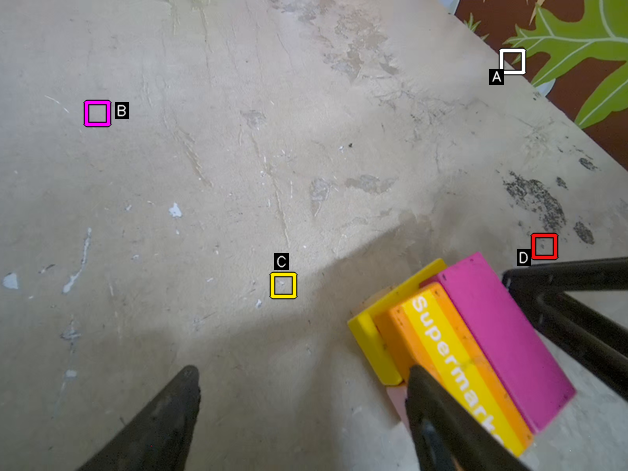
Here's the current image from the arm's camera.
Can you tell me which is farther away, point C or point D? Point D.
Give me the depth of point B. 15.6 cm.
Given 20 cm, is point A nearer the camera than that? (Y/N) N.
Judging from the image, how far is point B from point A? 51.5 cm.
